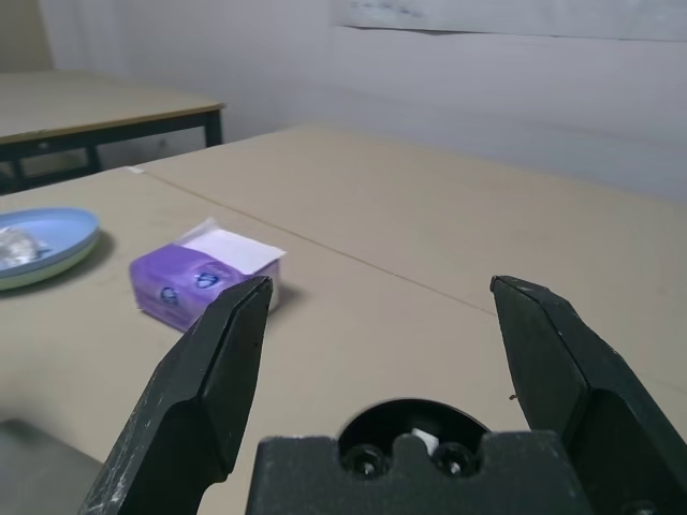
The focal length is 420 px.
Which one is farther, camera-wise: the spot at (375, 35) or the spot at (573, 224)? Answer: That's the spot at (375, 35).
More than 50 centimeters between the camera and the spot at (93, 180)? Answer: yes
How far into the scene is the spot at (30, 98), counting from the camera? Answer: I'd estimate 143.3 centimeters.
